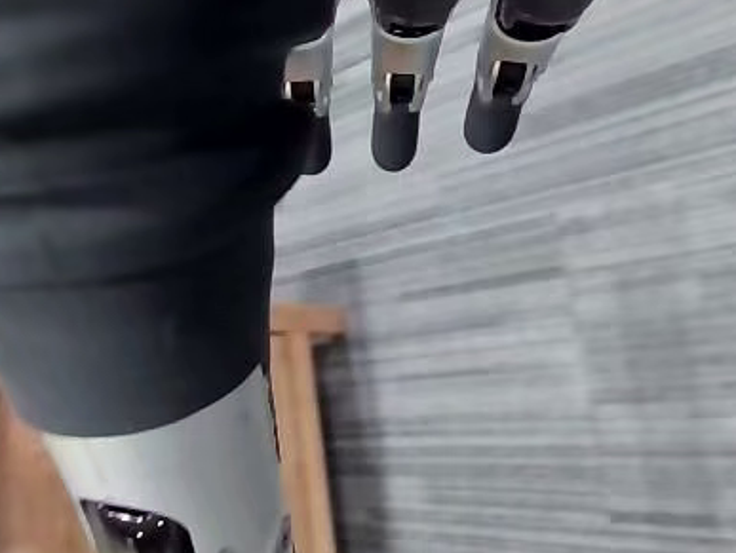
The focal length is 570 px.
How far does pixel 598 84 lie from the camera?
0.62 metres

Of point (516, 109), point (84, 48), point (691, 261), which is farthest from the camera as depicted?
point (691, 261)

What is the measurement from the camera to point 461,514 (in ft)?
2.12

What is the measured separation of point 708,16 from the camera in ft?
1.86

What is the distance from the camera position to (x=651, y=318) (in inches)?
22.18

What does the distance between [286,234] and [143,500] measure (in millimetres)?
775

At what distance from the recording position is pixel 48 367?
0.197 feet

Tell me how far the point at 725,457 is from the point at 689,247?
7.57 inches

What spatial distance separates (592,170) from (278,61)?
0.61 m

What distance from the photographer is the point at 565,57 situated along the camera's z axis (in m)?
0.64

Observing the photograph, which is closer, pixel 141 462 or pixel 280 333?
pixel 141 462

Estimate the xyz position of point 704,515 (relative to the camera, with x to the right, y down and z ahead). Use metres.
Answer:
(0.303, 0.216, 0.522)

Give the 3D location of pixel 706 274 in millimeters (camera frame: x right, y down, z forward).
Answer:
(314, -2, 544)

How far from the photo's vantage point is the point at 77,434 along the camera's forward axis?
2.54 inches

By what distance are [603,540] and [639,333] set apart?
206 mm

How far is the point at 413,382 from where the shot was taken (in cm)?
69.4

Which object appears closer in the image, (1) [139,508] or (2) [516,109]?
(1) [139,508]

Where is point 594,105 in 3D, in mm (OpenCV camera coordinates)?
(237, -180, 615)

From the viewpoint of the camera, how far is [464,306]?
668 millimetres

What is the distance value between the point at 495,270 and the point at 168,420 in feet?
2.01

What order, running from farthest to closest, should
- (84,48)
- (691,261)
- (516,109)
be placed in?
(691,261) → (516,109) → (84,48)

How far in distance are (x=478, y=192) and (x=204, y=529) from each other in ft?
2.08

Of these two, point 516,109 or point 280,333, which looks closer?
point 516,109
